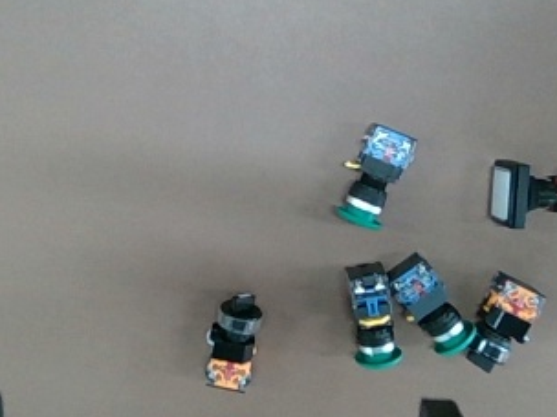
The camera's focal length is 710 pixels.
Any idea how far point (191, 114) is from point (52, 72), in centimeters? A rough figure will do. 11 cm.
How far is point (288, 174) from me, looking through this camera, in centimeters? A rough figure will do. 57 cm.
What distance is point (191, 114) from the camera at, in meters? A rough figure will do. 0.56 m.
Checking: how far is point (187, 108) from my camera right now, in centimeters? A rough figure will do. 56 cm.
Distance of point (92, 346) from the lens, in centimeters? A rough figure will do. 60 cm.
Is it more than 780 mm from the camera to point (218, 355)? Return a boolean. False
